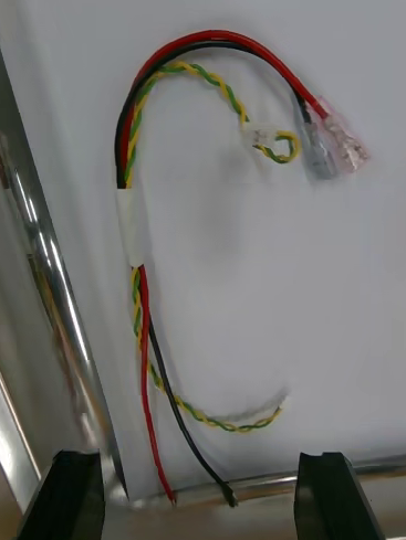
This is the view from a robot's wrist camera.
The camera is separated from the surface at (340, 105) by 4.7 inches.
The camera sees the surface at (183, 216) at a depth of 5.2 inches.
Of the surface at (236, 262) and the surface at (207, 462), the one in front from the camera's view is the surface at (236, 262).
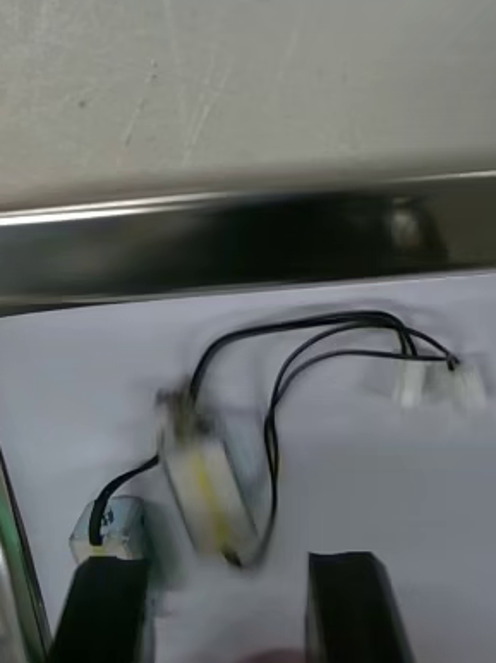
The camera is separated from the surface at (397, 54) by 3.8 inches.
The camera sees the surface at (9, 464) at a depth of 4.9 inches.
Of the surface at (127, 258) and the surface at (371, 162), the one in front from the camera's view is the surface at (127, 258).
